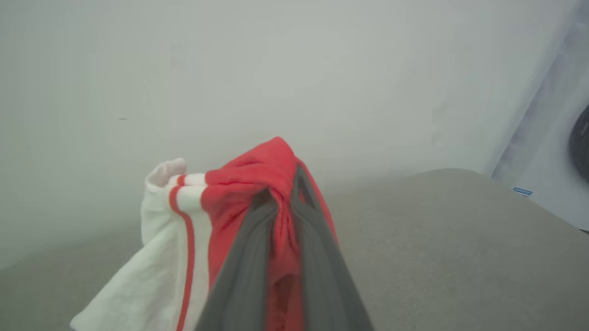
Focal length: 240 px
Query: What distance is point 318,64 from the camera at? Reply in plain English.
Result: Point 318,64 sits 0.496 m from the camera.
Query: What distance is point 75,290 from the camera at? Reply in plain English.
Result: Point 75,290 sits 0.287 m from the camera.
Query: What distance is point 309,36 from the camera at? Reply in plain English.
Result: Point 309,36 sits 0.461 m from the camera.
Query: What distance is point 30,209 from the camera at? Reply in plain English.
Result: Point 30,209 sits 0.423 m from the camera.
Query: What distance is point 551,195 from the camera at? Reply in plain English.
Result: Point 551,195 sits 0.797 m from the camera.
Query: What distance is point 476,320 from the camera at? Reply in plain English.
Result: Point 476,320 sits 0.290 m from the camera.
